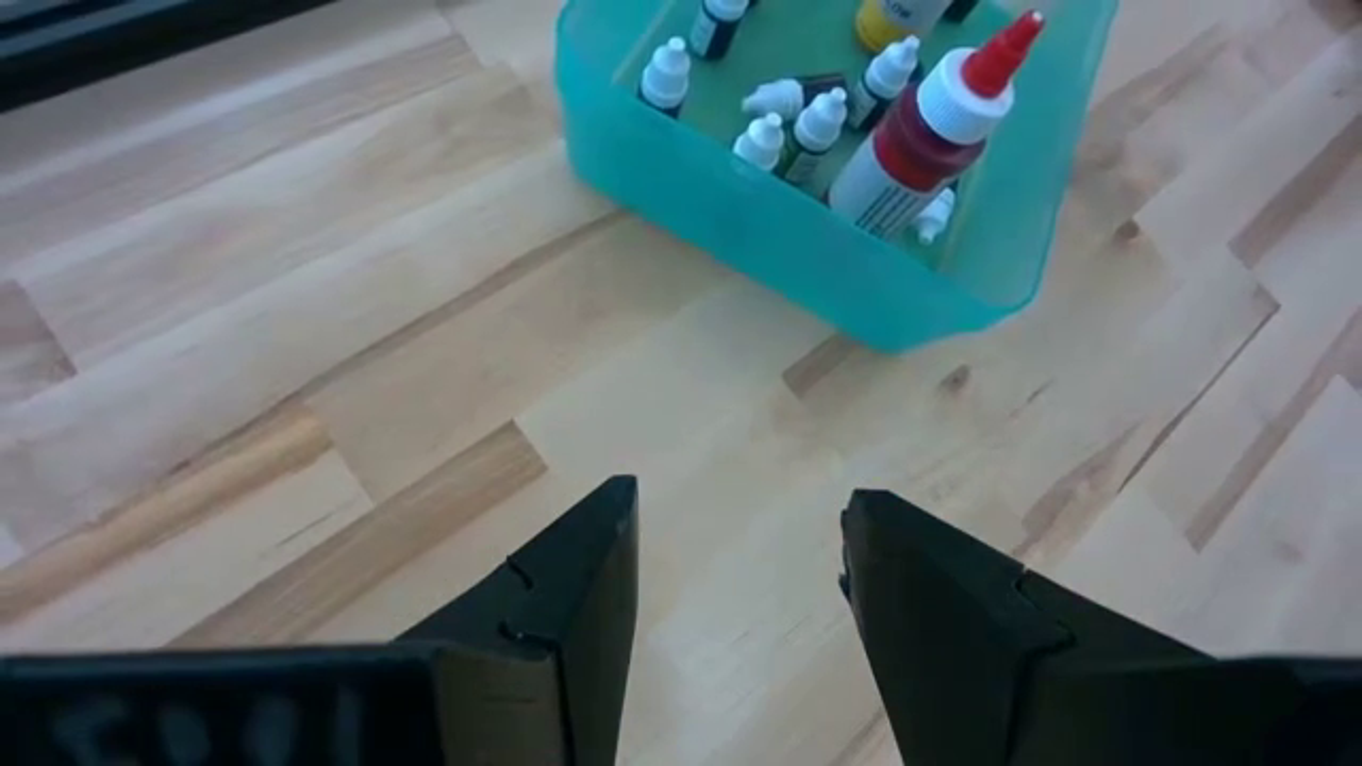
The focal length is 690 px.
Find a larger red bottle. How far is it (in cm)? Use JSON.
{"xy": [924, 145], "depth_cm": 23.0}
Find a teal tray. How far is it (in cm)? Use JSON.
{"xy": [905, 294], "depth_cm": 24.3}
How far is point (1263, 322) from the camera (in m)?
0.358
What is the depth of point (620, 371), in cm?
26.2
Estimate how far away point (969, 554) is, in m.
0.080
